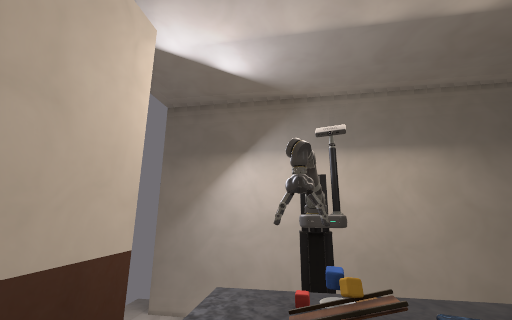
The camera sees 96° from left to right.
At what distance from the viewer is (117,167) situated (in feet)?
3.83

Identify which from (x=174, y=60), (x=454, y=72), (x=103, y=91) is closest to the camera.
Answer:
(x=103, y=91)

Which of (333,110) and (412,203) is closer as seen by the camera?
(412,203)

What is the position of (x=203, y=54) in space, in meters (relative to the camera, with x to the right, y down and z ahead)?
(-0.444, -0.892, 1.946)

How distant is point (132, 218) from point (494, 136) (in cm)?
322.2

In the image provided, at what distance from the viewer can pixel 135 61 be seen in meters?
1.33

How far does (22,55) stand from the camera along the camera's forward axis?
2.525 ft

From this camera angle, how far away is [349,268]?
7.250 ft

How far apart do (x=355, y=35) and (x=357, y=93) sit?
3.103 feet

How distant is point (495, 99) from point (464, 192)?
40.52 inches

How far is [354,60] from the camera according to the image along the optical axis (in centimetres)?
201.7

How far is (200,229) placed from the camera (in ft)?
8.29

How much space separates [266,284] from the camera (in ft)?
7.54

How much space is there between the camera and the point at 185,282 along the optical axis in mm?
2430

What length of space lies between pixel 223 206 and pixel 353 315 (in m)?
2.07

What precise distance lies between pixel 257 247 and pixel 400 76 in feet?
7.29

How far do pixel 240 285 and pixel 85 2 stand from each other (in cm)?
244.2

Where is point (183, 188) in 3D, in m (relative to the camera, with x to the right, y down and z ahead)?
(-0.839, 0.330, 2.666)

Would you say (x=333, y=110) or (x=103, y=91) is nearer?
(x=103, y=91)

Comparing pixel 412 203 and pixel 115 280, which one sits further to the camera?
pixel 412 203

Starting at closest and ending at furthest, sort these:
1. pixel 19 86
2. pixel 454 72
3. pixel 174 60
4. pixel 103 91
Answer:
pixel 19 86 → pixel 103 91 → pixel 174 60 → pixel 454 72

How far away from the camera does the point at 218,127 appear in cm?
276.5

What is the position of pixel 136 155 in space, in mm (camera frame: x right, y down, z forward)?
(-681, -26, 1313)
